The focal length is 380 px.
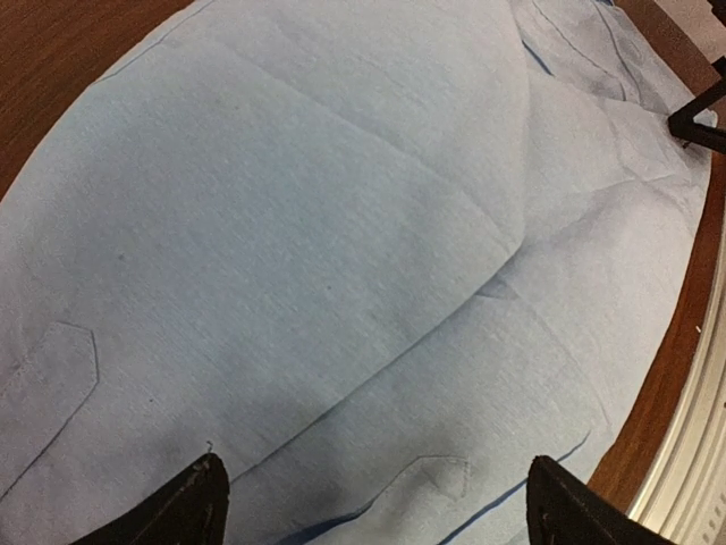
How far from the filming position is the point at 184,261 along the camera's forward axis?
0.124 m

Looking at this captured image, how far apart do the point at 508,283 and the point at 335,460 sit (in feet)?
0.292

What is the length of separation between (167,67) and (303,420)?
0.154 meters

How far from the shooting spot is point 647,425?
16.4 cm

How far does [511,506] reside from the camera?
0.124 metres

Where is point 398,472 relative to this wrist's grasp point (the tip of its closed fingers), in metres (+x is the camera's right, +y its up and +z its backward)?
(0.008, -0.010, -0.024)

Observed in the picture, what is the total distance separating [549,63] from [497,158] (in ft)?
0.352

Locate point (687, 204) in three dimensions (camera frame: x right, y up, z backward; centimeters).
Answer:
(19.5, 4.9, -17.7)

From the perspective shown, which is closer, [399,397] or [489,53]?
[399,397]

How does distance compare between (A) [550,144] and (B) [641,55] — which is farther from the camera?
(B) [641,55]

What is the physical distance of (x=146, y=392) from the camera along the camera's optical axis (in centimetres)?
11.2

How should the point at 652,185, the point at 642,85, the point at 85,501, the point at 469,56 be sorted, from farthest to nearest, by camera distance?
the point at 642,85, the point at 652,185, the point at 469,56, the point at 85,501

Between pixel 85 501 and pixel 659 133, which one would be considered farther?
pixel 659 133

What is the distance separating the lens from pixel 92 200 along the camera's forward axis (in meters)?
0.117

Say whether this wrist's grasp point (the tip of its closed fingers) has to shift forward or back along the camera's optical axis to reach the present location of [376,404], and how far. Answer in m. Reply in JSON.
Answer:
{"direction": "forward", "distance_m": 0.028}

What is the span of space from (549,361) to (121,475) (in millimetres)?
161

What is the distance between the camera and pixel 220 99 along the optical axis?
0.135 metres

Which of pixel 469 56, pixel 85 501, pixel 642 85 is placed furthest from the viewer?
pixel 642 85

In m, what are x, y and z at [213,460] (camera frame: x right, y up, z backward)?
(-0.042, -0.047, -0.088)

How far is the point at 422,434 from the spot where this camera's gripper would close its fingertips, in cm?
3.1

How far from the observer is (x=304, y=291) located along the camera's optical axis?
0.129 meters

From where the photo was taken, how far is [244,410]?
116 mm

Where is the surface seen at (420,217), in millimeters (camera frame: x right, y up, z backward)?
(18, 25, -142)

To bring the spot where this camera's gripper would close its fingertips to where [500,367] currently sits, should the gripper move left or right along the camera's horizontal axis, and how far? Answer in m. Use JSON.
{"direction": "right", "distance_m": 0.044}

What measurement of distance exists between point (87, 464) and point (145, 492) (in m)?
0.025

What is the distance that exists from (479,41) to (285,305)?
0.153 m

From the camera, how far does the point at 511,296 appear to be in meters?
0.136
